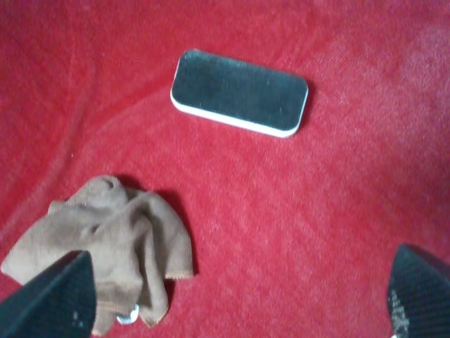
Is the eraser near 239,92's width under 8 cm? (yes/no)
Yes.

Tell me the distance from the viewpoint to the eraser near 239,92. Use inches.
16

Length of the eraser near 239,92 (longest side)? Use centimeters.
13

